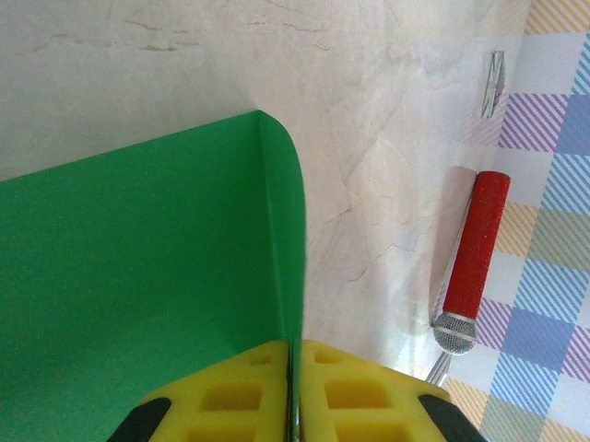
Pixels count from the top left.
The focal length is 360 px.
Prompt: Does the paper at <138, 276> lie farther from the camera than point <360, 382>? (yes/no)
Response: yes

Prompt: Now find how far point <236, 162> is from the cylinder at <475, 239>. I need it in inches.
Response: That's roughly 16.4 inches.

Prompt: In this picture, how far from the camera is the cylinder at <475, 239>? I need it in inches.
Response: Maybe 17.5 inches.

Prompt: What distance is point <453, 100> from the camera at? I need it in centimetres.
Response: About 30.3 centimetres.

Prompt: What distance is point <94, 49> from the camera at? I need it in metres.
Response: Approximately 0.076 metres.

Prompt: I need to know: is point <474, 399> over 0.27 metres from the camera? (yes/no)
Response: yes

